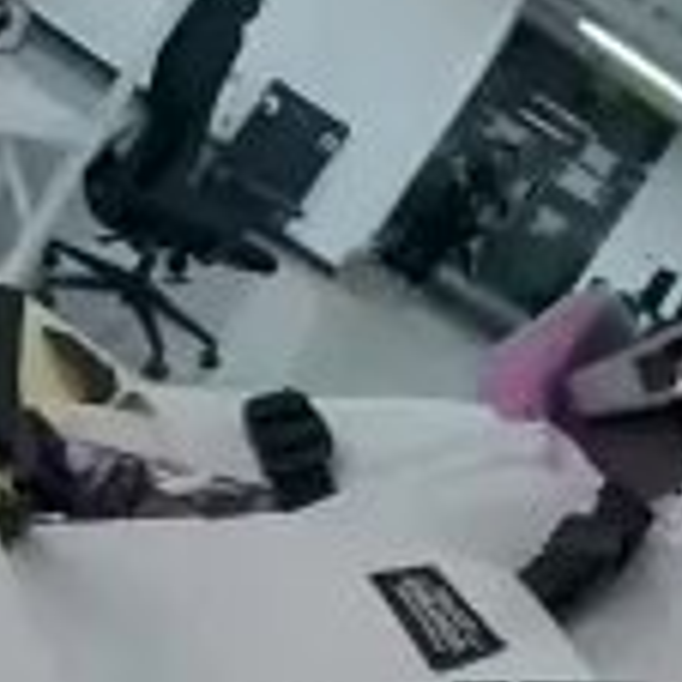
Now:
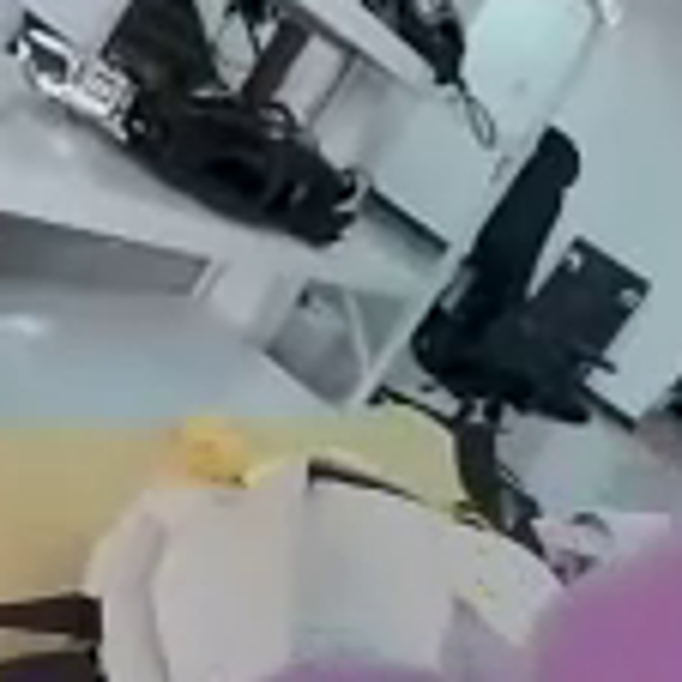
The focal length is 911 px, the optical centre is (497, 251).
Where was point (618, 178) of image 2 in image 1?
[309, 14]
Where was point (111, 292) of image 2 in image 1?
out of view
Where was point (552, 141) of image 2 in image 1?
out of view
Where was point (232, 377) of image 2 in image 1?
out of view
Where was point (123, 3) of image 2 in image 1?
out of view
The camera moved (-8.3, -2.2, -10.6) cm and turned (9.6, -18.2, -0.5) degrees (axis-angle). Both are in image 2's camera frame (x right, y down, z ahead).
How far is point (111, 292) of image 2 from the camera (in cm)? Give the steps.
Same point in image 1: out of view, so can't triangulate
Estimated depth ≈ 215.3 cm
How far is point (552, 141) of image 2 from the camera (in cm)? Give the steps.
Same point in image 1: out of view, so can't triangulate
Estimated depth ≈ 278.3 cm
